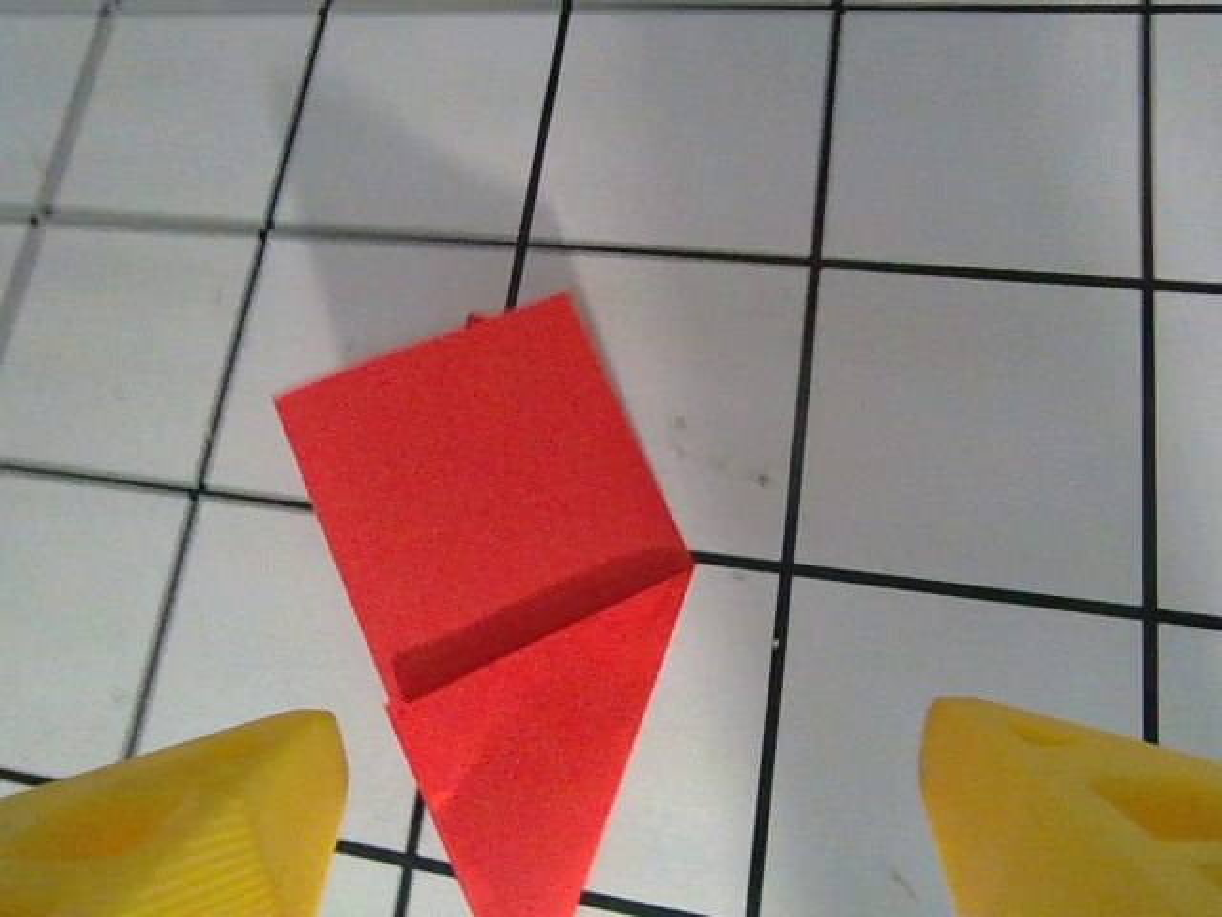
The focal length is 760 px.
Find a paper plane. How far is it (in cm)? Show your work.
Position in the image: (510, 554)
Opposite edges: (421, 345), (609, 808)
Apparent span = √((609 - 421)² + (808 - 345)²) = 500 px
Actual span ≈ 15.0 cm
Distance = focal length · actual span / apparent span = 760 · 15.0 / 500 = 22.8 cm
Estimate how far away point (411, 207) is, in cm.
27.2
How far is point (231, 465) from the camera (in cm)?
25.9
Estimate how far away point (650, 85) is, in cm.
27.0
